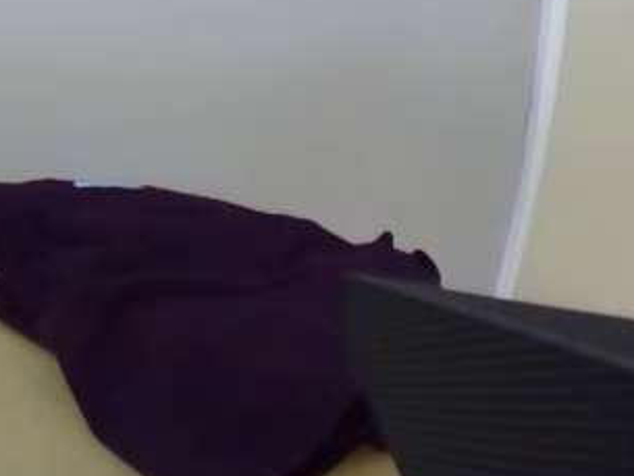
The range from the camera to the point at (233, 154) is 66 centimetres.
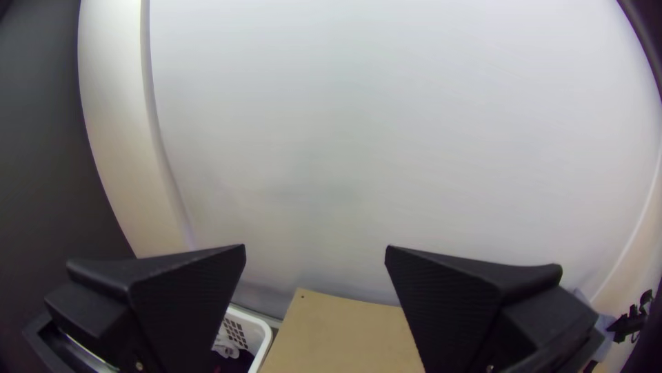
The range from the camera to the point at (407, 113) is 41 centimetres.
